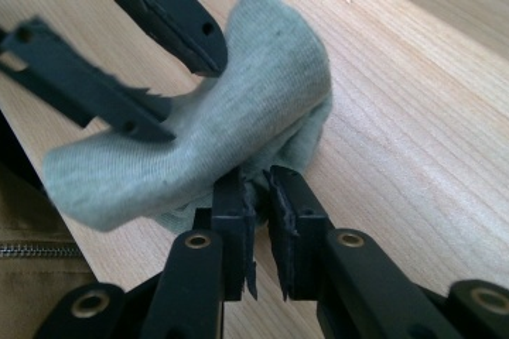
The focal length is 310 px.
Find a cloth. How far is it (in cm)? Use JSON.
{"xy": [246, 122], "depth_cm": 7.6}
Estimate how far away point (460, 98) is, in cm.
11.6
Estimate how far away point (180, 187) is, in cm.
7.9
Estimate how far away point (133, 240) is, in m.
0.126
